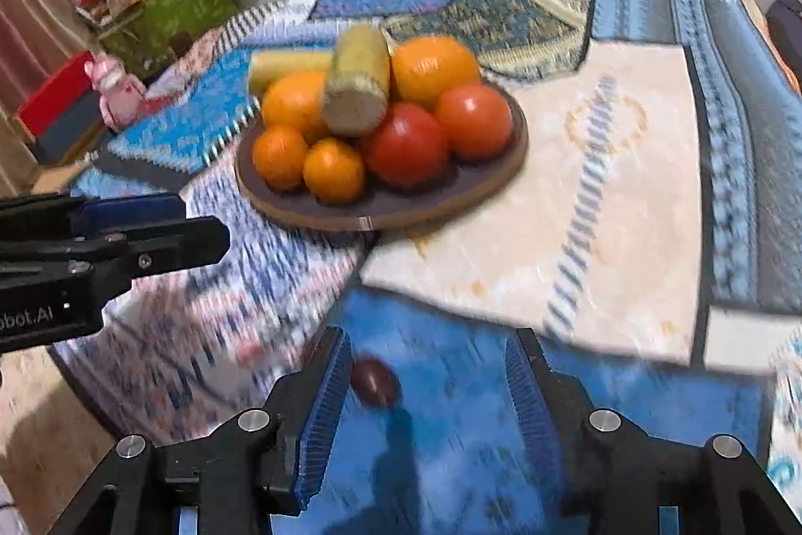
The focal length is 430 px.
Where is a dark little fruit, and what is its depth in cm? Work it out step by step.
Pixel: (374, 382)
Edges: (358, 358), (391, 407)
Apparent span = √((391 − 358)² + (407 − 358)²) = 59 px
True span ≈ 2.4 cm
Depth = focal length × true span ÷ apparent span = 430 × 2.4 ÷ 59 = 17.5 cm
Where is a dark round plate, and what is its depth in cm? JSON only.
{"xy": [443, 196], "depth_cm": 22.7}
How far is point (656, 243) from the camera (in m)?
0.182
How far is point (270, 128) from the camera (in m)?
0.254
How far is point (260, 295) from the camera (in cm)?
20.8
